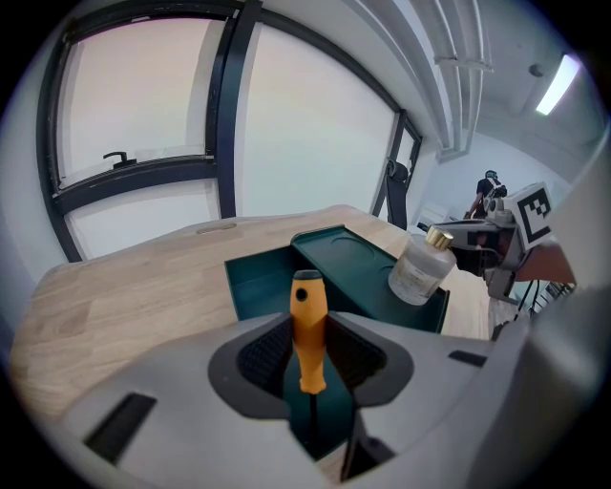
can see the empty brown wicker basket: No
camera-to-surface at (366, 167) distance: 124.4 centimetres
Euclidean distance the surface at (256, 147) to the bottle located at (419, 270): 81.5 centimetres
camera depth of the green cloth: Not in this picture
